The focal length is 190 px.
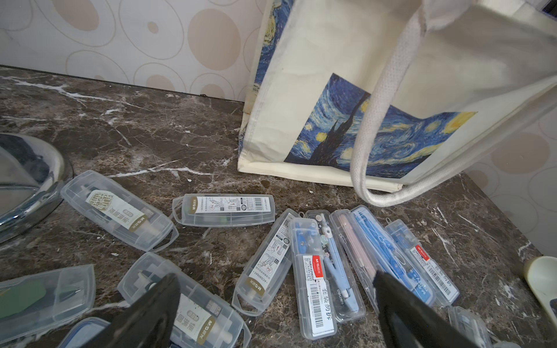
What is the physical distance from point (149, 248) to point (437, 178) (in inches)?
13.46

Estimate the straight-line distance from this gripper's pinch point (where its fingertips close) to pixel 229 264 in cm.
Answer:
16.9

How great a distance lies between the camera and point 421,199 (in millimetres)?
433

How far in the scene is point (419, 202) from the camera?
42.5cm

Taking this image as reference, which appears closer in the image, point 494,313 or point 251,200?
point 251,200

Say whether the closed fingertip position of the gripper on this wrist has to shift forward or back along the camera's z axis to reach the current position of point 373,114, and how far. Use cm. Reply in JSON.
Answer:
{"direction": "forward", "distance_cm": 7.3}

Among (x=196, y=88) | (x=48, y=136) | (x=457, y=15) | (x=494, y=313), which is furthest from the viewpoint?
(x=196, y=88)

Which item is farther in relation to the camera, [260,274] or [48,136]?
[48,136]

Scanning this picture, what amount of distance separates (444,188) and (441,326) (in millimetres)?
563

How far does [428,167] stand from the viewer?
13.55 inches

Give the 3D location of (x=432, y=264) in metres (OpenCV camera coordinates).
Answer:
(0.250, 0.136, 0.309)

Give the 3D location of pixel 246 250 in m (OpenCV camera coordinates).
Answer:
(-0.040, 0.096, 0.260)

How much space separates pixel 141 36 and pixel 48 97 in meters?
0.181

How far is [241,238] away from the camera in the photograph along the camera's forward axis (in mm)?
268

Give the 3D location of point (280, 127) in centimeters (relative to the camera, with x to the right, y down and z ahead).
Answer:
(0.6, -5.6, 25.1)

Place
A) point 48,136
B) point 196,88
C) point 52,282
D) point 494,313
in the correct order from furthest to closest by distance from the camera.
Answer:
point 196,88 → point 494,313 → point 48,136 → point 52,282

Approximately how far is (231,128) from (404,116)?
0.973 feet

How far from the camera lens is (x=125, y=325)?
0.209ft

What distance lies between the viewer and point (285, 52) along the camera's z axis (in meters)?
0.174

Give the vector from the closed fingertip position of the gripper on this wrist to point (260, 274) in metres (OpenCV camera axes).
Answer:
(-0.018, 0.061, 0.134)

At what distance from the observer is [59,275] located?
181 mm

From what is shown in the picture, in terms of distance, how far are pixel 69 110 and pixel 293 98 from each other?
366mm

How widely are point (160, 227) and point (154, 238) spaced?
13mm

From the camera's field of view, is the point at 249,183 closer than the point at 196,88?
Yes

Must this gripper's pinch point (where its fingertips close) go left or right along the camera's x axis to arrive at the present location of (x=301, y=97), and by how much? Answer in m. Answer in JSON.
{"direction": "right", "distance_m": 0.028}

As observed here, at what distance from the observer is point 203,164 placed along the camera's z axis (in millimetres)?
323

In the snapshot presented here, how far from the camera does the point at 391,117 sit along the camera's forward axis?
0.753ft
